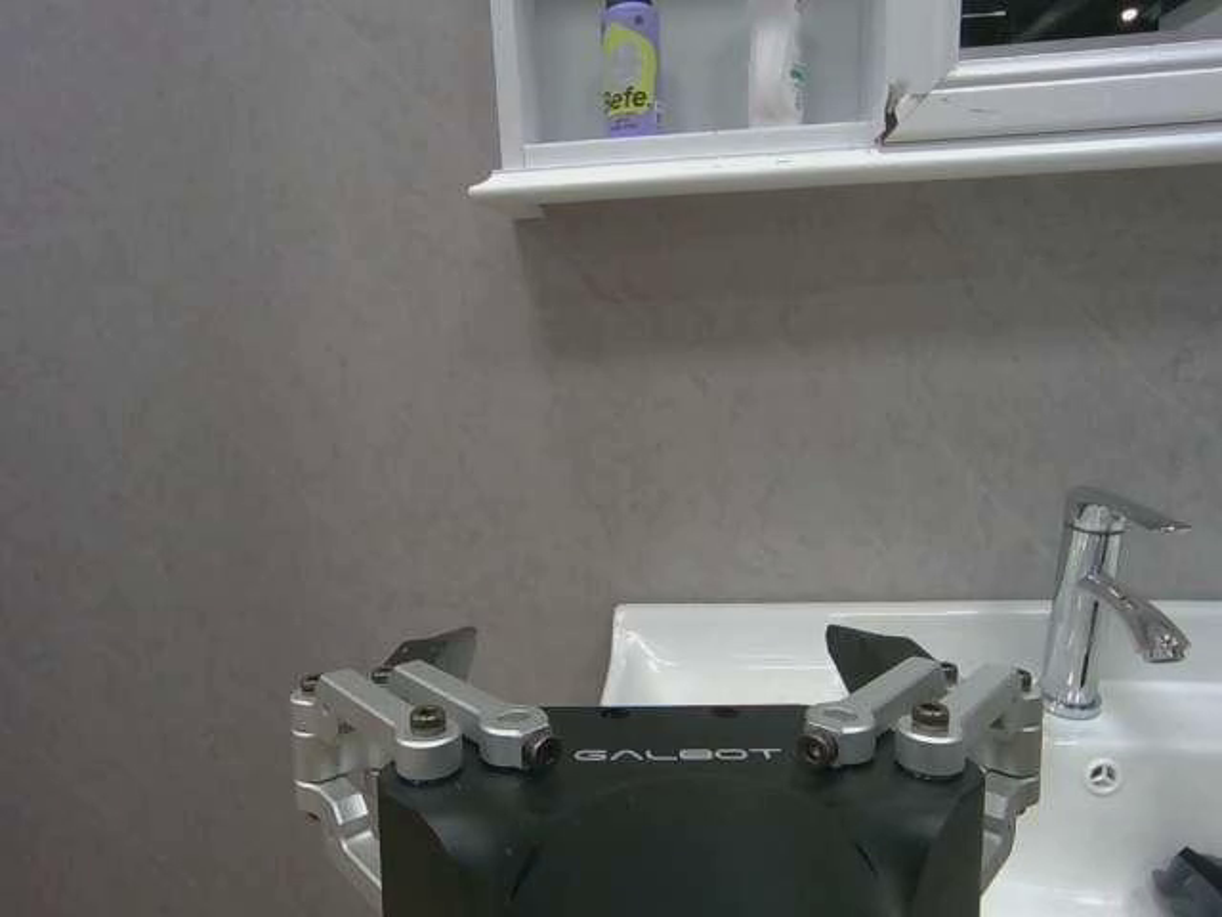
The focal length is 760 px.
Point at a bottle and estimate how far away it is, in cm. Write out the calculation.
Pixel: (631, 94)
Opposite edges: (604, 68), (659, 68)
Size in pixels = 659 − 604 = 55 px
Real size ≈ 4.1 cm
Distance from the camera = focal length × real size / size in pixels = 760 × 4.1 / 55 = 56.7 cm
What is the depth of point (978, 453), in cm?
66.8
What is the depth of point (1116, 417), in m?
0.649
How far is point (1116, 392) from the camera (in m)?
0.644
